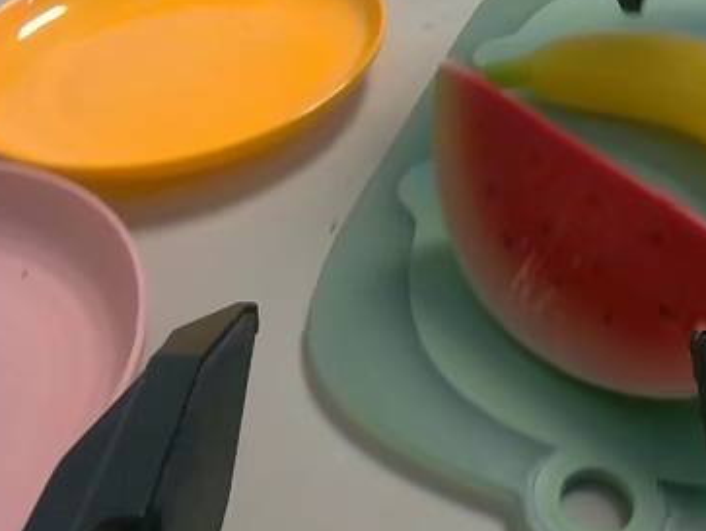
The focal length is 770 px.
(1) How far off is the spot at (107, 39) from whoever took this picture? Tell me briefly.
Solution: Depth: 414 mm.
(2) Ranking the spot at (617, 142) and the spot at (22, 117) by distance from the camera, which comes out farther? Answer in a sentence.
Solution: The spot at (22, 117) is the more distant one.
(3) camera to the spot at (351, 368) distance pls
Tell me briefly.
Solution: Close to 247 mm.
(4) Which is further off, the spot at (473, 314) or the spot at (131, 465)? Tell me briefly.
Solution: The spot at (473, 314), by depth.
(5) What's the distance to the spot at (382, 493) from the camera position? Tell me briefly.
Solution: Estimated at 216 mm.
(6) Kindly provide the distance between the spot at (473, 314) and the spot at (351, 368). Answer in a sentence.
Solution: It's about 44 mm.
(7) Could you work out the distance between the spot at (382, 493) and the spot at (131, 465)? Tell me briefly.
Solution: About 140 mm.
